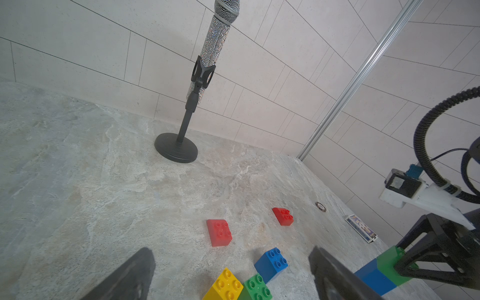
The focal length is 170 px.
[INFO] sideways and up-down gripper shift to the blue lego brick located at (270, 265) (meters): right 0.058, then down 0.167
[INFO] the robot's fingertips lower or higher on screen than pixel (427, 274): higher
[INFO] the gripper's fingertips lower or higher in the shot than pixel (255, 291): higher
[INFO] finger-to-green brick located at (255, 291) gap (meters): 0.170
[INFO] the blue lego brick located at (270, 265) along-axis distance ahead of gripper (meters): 0.099
